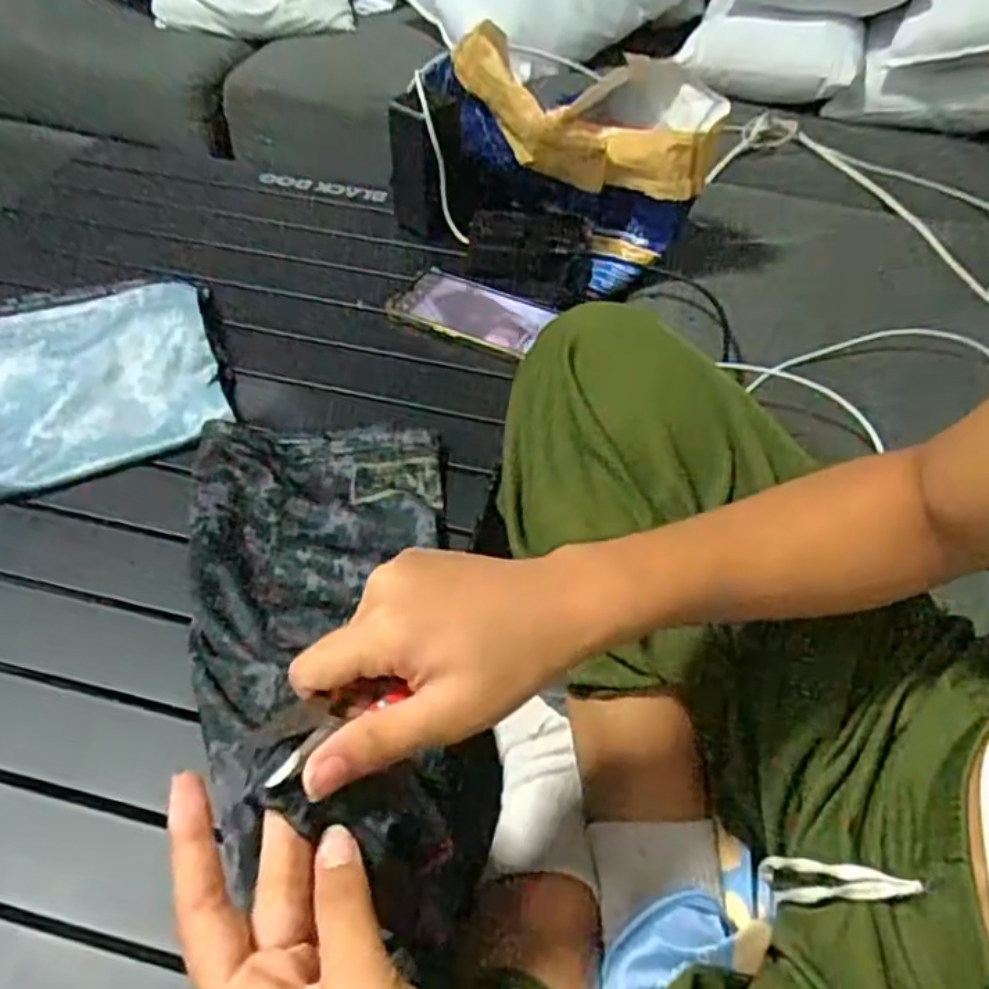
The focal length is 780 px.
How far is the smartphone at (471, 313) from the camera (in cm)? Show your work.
Opposite edges: (401, 293), (538, 337)
Actual span across the view ≈ 13.4 cm
Span in pixels = sqrt((538 - 401)^2 + (337 - 293)^2) = 144 px
Depth = focal length * actual span / span in pixels = 780 * 13.4 / 144 = 72.6 cm
